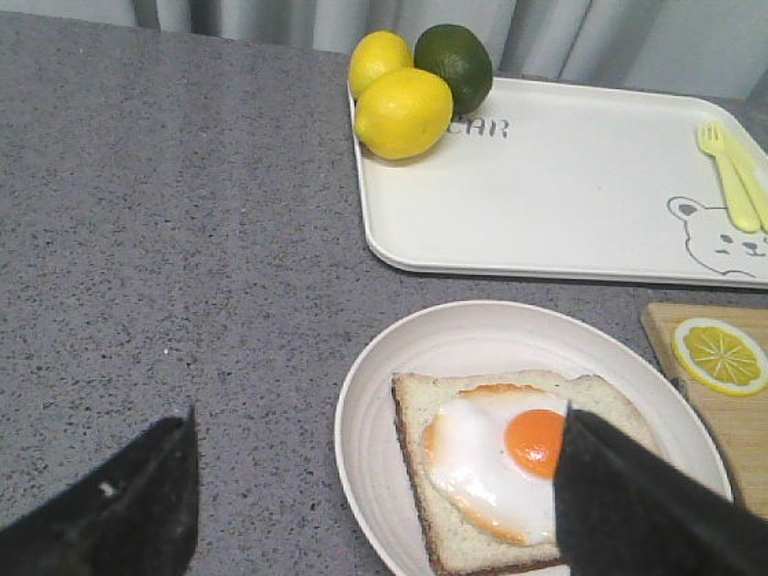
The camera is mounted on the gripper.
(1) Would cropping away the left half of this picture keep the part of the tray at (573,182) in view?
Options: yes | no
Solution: yes
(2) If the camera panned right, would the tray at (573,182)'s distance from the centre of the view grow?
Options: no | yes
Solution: no
